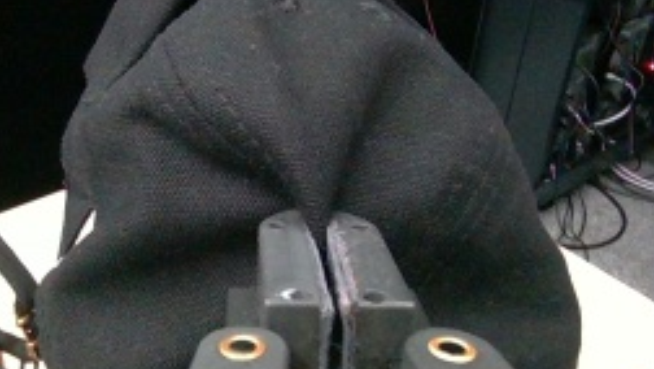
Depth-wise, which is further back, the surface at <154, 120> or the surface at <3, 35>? My answer is the surface at <3, 35>.
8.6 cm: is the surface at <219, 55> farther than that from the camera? Yes
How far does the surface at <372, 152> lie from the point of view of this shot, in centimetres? The depth is 13.4 cm.
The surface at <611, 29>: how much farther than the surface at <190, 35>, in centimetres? Estimated 150.5 cm.
